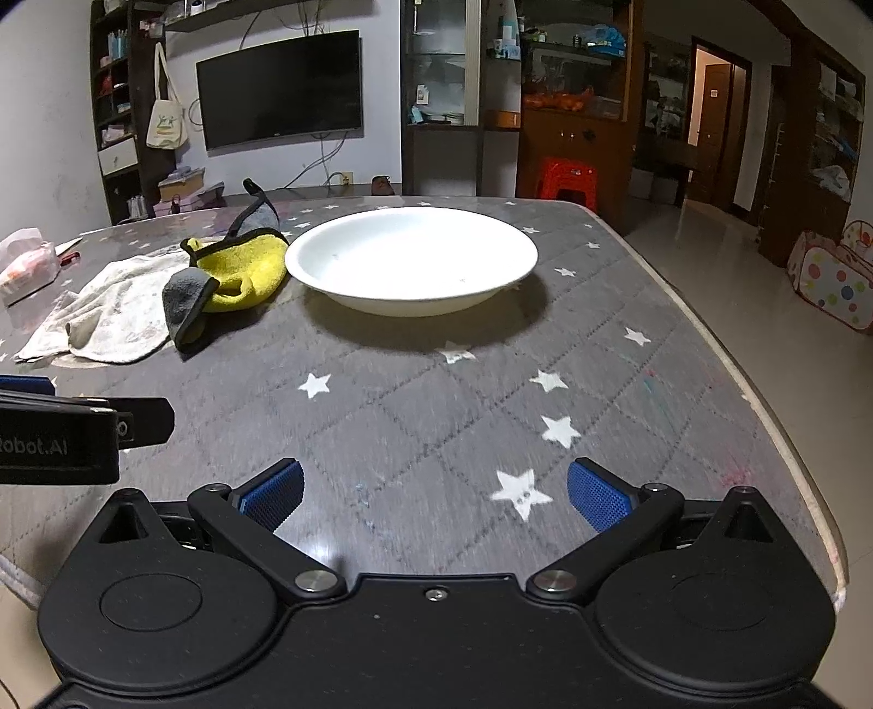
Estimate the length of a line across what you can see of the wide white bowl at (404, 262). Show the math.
Actual size ≈ 21.3 cm
Edges: (285, 262), (536, 262)
Size in the image = 536 - 285 = 251 px
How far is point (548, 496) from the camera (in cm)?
19.3
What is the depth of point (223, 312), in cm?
34.0
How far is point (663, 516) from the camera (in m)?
0.07
